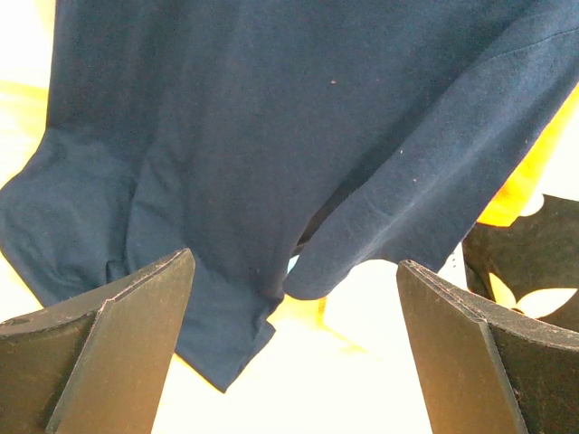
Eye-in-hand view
The cloth located at column 250, row 133 sits 0.174 m from the gripper's fingertips.
